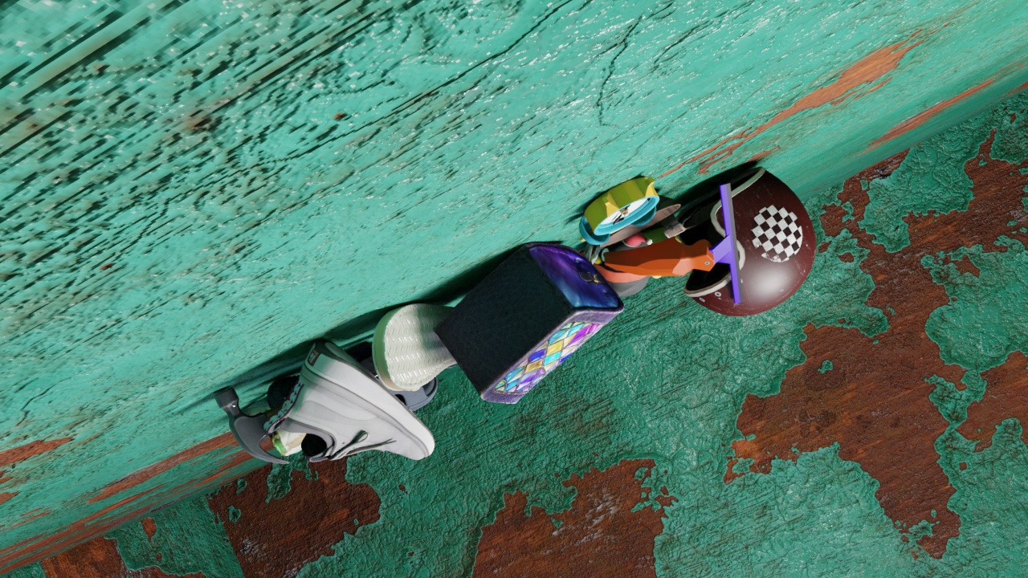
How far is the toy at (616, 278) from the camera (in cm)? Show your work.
Edges: (594, 265), (643, 238)
True size across the line of sight ≈ 8.8 cm
Size in pixels = sqrt((643 - 594)^2 + (265 - 238)^2) = 56 px
Focal length ≈ 740 px
Depth = focal length * true size / size in pixels = 740 * 8.8 / 56 = 116.3 cm
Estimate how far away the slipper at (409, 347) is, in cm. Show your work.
Edges: (413, 303), (412, 390)
True size across the line of sight ≈ 11.5 cm
Size in pixels = sqrt((413 - 412)^2 + (390 - 303)^2) = 87 px
Depth = focal length * true size / size in pixels = 740 * 11.5 / 87 = 97.8 cm
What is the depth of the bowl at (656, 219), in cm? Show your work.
Edges: (604, 246), (668, 198)
True size across the line of sight ≈ 10.8 cm
Size in pixels = sqrt((668 - 604)^2 + (246 - 198)^2) = 80 px
Depth = focal length * true size / size in pixels = 740 * 10.8 / 80 = 99.9 cm
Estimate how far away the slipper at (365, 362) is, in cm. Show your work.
Edges: (273, 380), (438, 383)
True size across the line of sight ≈ 23.8 cm
Size in pixels = sqrt((438 - 273)^2 + (383 - 380)^2) = 165 px
Depth = focal length * true size / size in pixels = 740 * 23.8 / 165 = 106.7 cm
